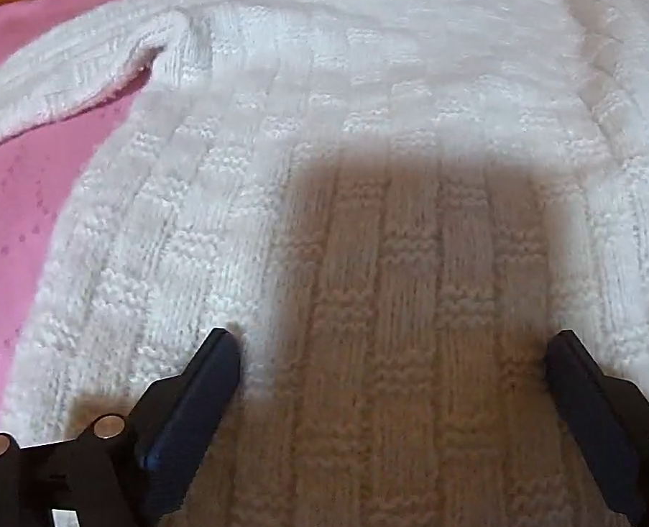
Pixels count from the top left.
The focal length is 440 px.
What's the camera's distance to the white sweater at column 394, row 144?
About 15.9 cm
Measure how far the spot at pixel column 580, row 322 and the spot at pixel column 324, row 509 are from each other.
About 9.0 cm
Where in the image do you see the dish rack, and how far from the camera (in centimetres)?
The camera can't see the dish rack from here.
